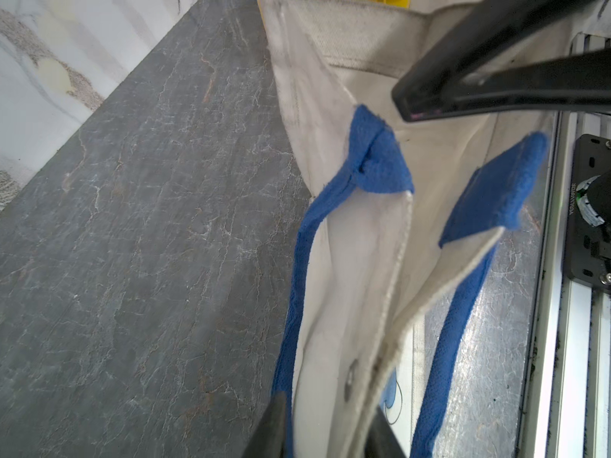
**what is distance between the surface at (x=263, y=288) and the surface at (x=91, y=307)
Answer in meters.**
0.205 meters

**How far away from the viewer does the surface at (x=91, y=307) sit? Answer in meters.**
0.323 meters

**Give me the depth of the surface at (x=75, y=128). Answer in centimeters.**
42.4 centimeters

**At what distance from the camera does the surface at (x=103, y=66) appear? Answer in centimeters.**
45.3 centimeters

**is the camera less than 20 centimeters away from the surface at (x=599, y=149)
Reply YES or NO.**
NO

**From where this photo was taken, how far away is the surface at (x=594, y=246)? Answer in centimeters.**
26.0 centimeters

